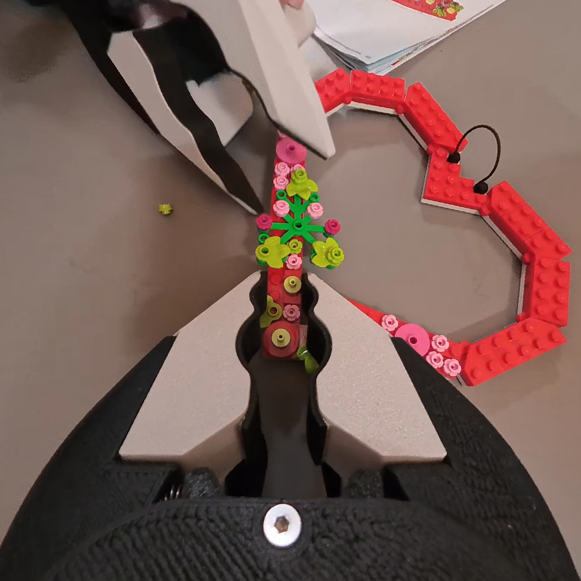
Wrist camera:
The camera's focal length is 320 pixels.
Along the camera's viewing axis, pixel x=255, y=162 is 7.6 inches out.
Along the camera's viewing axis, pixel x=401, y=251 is 6.7 inches out.
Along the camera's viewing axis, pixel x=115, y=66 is 6.3 inches out.
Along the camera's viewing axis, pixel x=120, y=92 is 6.6 inches out.
